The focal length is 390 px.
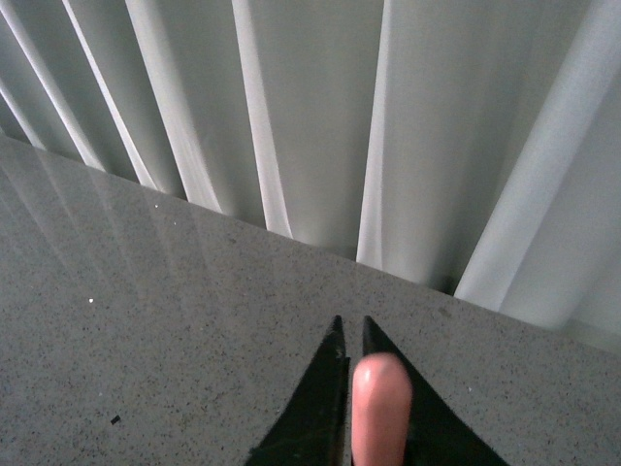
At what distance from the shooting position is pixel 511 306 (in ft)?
1.29

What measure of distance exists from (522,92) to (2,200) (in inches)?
29.89

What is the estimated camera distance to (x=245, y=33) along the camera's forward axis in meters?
0.34

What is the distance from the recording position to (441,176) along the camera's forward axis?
360 millimetres

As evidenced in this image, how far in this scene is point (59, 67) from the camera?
1.853 feet

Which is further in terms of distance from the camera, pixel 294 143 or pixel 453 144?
pixel 294 143

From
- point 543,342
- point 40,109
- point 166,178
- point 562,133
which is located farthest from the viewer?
point 40,109

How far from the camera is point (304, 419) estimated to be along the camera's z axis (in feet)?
0.21

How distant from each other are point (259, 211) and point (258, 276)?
120 mm

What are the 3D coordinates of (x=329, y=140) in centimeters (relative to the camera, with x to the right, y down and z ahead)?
(1.9, -10.4, 41.3)

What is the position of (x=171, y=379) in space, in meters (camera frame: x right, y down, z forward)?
(-0.134, 0.135, 0.368)

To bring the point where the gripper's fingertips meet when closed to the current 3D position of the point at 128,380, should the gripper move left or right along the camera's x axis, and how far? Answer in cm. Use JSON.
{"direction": "left", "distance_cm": 18.4}

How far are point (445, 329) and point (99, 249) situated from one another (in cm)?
45.4

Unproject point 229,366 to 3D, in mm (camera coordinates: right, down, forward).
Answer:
(-80, 125, 375)

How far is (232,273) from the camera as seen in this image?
1.561ft

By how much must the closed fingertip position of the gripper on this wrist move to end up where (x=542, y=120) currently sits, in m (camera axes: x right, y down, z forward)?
(0.154, -0.105, 0.168)

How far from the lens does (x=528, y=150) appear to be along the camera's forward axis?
0.941 ft

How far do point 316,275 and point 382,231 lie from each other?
0.10 meters

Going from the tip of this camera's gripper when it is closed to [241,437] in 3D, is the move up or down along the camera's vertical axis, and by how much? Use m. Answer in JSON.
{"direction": "down", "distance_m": 0.144}

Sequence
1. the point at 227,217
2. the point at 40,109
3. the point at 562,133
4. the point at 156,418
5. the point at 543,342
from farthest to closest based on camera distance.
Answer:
the point at 40,109
the point at 227,217
the point at 543,342
the point at 156,418
the point at 562,133

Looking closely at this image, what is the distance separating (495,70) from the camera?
30.5 centimetres

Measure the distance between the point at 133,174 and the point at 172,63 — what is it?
0.30m

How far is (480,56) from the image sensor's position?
296 mm

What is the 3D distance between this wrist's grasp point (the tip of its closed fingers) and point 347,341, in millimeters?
302

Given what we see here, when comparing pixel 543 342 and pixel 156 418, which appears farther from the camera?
pixel 543 342

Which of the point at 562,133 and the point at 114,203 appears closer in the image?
the point at 562,133

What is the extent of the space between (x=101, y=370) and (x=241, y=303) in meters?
0.15
